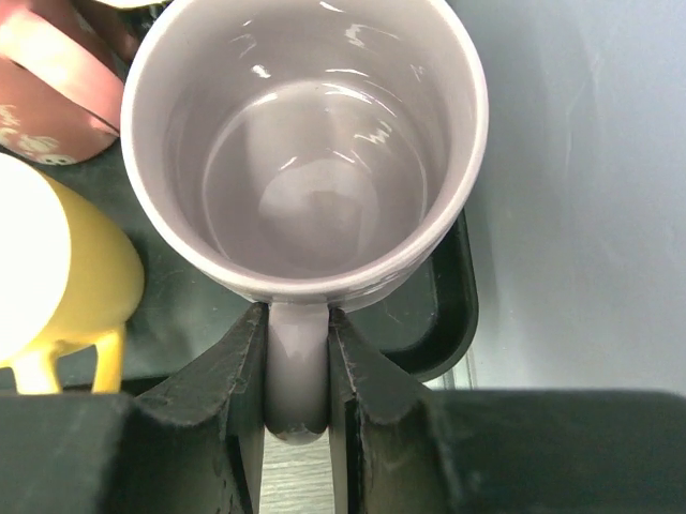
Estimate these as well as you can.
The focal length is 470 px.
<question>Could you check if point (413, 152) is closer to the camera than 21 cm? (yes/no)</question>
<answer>Yes.</answer>
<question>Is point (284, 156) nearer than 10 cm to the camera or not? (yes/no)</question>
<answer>No.</answer>
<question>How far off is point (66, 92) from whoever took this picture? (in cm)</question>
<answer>16 cm.</answer>
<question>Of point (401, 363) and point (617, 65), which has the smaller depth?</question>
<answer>Point (617, 65).</answer>
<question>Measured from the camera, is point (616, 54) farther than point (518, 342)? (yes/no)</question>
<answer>No.</answer>
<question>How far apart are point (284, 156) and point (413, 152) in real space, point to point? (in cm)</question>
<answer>4 cm.</answer>
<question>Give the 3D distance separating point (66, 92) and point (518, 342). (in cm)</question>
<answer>22 cm.</answer>
